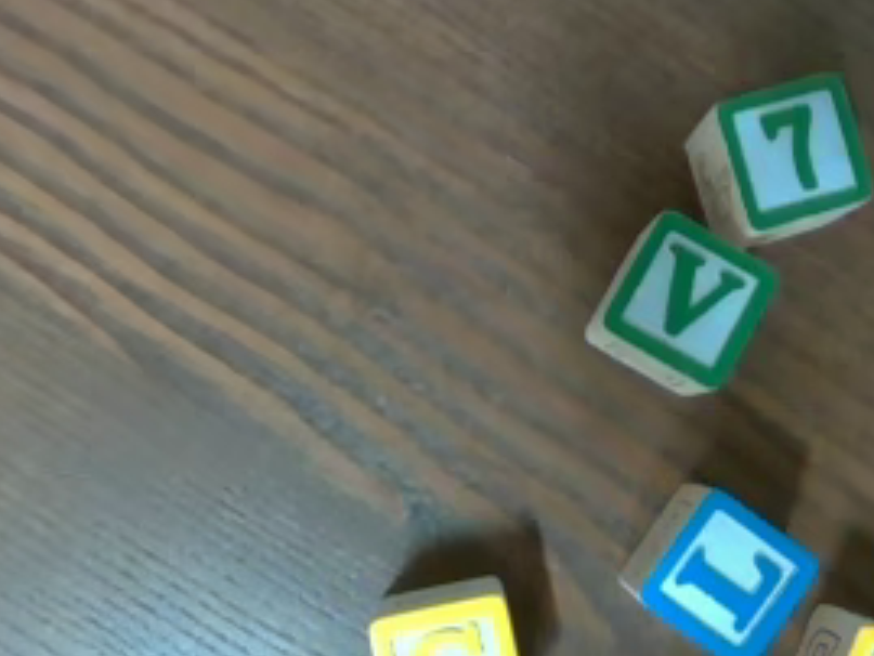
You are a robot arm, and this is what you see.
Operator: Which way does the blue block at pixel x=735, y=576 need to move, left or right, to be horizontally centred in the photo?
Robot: Left
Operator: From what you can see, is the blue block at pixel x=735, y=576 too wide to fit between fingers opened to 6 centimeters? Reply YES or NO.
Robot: NO
